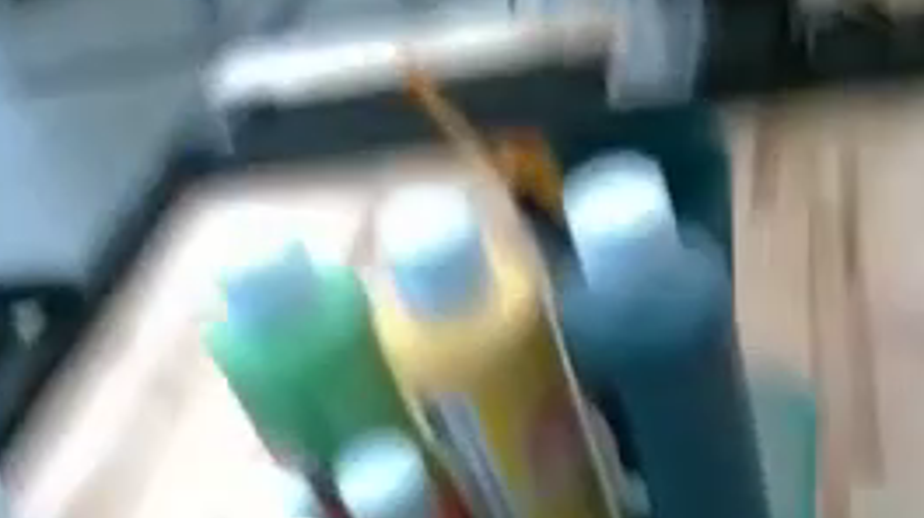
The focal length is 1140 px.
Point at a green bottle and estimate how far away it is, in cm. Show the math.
Position in the image: (295, 351)
Edge pixels: (236, 227), (351, 440)
Apparent size = √((351 - 236)² + (440 - 227)²) = 242 px
Physical size ≈ 7.3 cm
Depth = focal length · physical size / apparent size = 1140 · 7.3 / 242 = 34.4 cm
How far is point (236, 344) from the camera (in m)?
0.343
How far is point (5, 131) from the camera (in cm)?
302.8
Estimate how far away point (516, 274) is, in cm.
33.0
